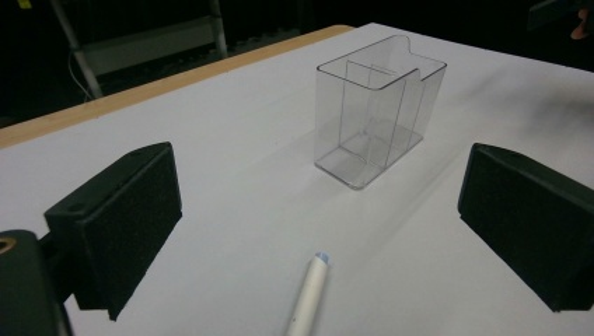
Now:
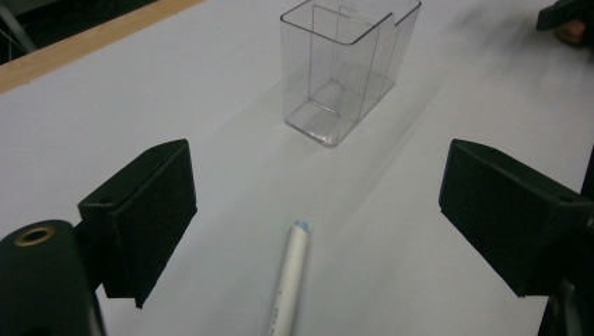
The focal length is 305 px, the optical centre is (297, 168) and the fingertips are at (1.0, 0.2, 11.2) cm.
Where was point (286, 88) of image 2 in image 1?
[318, 135]
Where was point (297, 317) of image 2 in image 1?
out of view
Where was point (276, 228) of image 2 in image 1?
[296, 261]
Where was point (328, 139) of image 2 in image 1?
[355, 182]
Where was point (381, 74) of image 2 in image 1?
[408, 128]
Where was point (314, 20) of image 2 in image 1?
[347, 71]
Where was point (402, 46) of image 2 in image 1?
[429, 104]
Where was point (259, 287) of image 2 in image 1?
[273, 314]
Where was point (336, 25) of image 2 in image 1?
[368, 79]
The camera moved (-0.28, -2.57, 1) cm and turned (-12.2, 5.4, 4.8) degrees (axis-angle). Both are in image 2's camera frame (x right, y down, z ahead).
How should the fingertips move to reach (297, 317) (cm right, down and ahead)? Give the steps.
Same point in image 1: out of view, so can't triangulate
Estimated depth ≈ 19.2 cm
Right of the camera = (x − centre x) × depth ÷ focal length = (297 − 297) × 19.2 ÷ 305 = 0.0 cm
Down from the camera = (y − centre y) × depth ÷ focal length = (317 − 168) × 19.2 ÷ 305 = 9.4 cm
From the fingertips = (right, down, depth) − fingertips = (0.0, 9.4, 19.2) − (1.0, 0.2, 11.2) = (-1.0, 9.2, 8.0) cm
Would closing now pinch that exact spot? no
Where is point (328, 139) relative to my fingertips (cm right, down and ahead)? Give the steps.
Same point in image 1: (355, 182)
Lens distortion: small
With the camera's turn undone = (355, 182) rotated by (12.2, -5.4, -4.8) degrees = (324, 113)
Shift in y = 113 − 139 = -26 px
Pixels from centre = 113 − 168 = -55 px
Depth = (focal length × move down − pixels from centre × move ahead) ÷ shift = (305 × (-2.57) − (-55) × 1) ÷ (-26) = (-783.85 − (-55)) ÷ (-26) = -728.85 ÷ (-26) = 28.0 cm
Right of the camera = (x − centre x) × depth ÷ focal length = (328 − 297) × 28.0 ÷ 305 = 2.8 cm
Down from the camera = (y − centre y) × depth ÷ focal length = (139 − 168) × 28.0 ÷ 305 = -2.7 cm
From the fingertips = (right, down, depth) − fingertips = (2.8, -2.7, 28.0) − (1.0, 0.2, 11.2) = (1.8, -2.9, 16.8) cm
Would closing now pinch that exact spot? no
